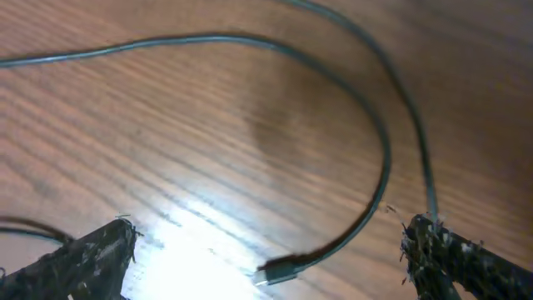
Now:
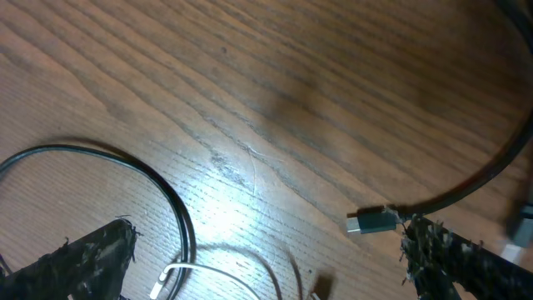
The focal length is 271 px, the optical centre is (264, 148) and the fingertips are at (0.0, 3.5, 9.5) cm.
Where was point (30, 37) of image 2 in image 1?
out of view
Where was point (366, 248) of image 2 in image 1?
[278, 298]
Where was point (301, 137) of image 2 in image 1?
[208, 200]
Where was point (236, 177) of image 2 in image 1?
[157, 241]
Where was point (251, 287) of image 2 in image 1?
out of view
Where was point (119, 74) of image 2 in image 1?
[45, 156]
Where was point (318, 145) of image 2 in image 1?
[224, 207]
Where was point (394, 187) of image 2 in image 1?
[293, 239]
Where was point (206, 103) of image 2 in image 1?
[126, 177]
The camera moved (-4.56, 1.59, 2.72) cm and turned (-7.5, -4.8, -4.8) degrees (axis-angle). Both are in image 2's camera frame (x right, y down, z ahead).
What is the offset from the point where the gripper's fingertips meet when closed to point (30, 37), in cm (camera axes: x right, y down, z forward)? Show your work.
In image 1: out of view, so can't triangulate
Depth ≈ 18.8 cm
Right of the camera ≈ -16.4 cm
Down from the camera ≈ -7.8 cm
Offset = (right, down, depth) − fingertips = (-16.4, -7.8, 18.8) − (0.0, 3.5, 9.5) = (-16.4, -11.3, 9.3) cm
Between the fingers? no
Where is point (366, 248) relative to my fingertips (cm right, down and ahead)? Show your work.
In image 1: (278, 298)
Lens distortion: small
Without the rotation = (278, 298) rotated by (7.5, 4.8, 4.8) degrees = (289, 257)
Parallax in x = 289 − 366 = -77 px
Pixels from centre = 289 − 264 = 25 px
Depth = (focal length × move right − pixels from centre × move ahead) / parallax = (271 × (-4.56) − 25 × 2.72) / (-77) = (-1235.76 − 68) / (-77) = -1303.76 / (-77) = 16.9 cm
Right of the camera = (x − centre x) × depth / focal length = (366 − 264) × 16.9 / 271 = 6.4 cm
Down from the camera = (y − centre y) × depth / focal length = (248 − 148) × 16.9 / 271 = 6.2 cm
Offset = (right, down, depth) − fingertips = (6.4, 6.2, 16.9) − (0.0, 3.5, 9.5) = (6.4, 2.7, 7.4) cm
Between the fingers? no
